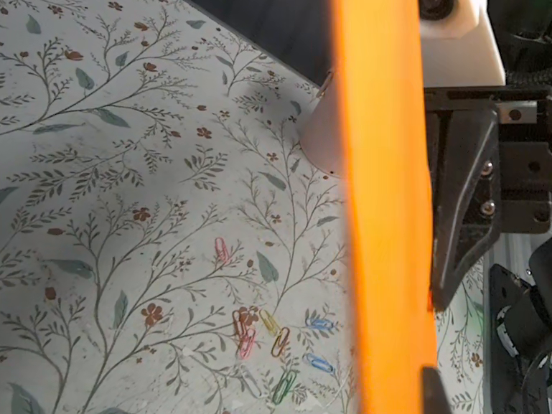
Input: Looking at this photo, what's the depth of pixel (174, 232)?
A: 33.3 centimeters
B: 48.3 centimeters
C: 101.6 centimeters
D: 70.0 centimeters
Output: B
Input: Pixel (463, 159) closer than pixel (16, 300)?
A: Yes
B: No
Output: A
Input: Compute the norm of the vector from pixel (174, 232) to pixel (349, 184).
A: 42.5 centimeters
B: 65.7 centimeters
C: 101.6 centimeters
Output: A
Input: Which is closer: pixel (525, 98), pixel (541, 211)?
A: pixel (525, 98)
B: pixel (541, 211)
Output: A
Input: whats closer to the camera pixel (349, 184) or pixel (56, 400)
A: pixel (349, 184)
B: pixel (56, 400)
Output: A
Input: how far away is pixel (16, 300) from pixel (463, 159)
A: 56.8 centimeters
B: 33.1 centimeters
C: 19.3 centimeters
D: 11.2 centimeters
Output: B
